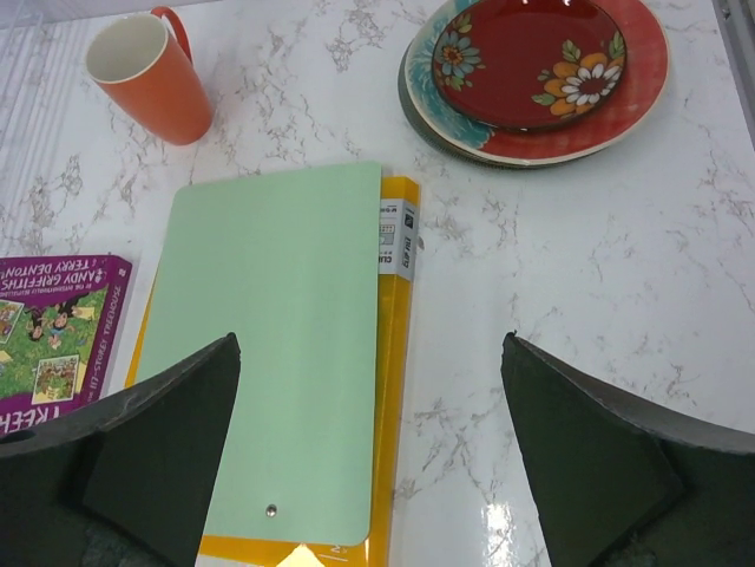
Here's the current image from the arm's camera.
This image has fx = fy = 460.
Horizontally, the green board near 268,262 is offset from the gripper to the left.
Centering the tool tip on the purple book near 61,301 calls for a sideways translation of 28.1 cm to the left.
